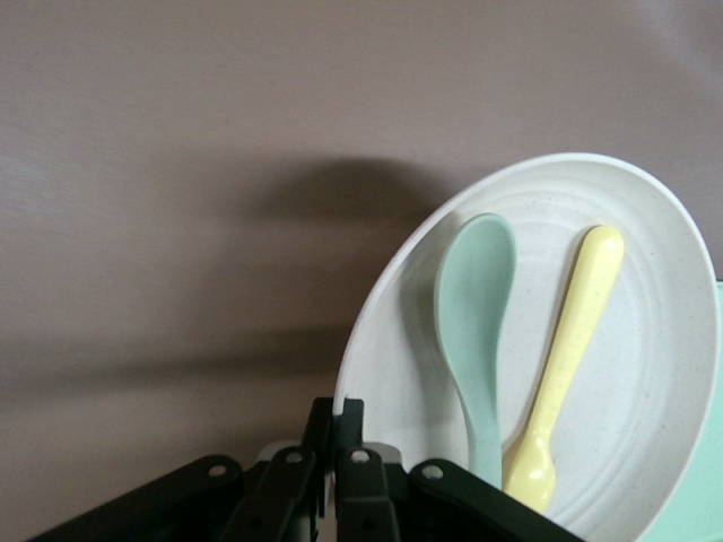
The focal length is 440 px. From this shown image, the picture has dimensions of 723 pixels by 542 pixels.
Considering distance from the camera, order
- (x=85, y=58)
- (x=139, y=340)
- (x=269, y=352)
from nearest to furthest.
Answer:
1. (x=85, y=58)
2. (x=139, y=340)
3. (x=269, y=352)

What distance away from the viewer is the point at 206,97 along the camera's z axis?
0.635ft

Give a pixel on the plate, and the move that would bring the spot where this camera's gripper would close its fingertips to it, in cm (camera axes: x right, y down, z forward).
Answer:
(644, 385), offset (15.0, -0.7, 5.2)

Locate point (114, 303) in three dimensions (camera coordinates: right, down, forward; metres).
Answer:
(-0.112, 0.012, 0.195)

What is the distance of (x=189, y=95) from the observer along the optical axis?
191 millimetres

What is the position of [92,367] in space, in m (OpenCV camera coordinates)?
(-0.123, 0.041, 0.196)

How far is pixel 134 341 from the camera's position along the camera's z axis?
0.658 feet

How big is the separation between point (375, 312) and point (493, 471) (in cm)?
8.7

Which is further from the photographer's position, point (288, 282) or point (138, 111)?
point (288, 282)

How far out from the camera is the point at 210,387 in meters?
0.217

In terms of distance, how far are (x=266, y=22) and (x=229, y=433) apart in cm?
20.0

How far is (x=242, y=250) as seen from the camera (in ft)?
0.692

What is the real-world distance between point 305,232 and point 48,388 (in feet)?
0.442

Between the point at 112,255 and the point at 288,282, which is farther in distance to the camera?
the point at 288,282

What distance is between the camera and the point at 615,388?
0.706 feet

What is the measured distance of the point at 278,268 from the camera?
219mm

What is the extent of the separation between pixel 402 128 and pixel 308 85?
0.173 ft

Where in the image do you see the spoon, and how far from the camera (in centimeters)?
(475, 306), 16.6 centimeters

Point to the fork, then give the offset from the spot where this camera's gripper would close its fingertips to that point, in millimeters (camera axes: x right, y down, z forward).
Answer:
(571,351), offset (104, -28, 33)

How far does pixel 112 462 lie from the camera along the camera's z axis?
0.678ft
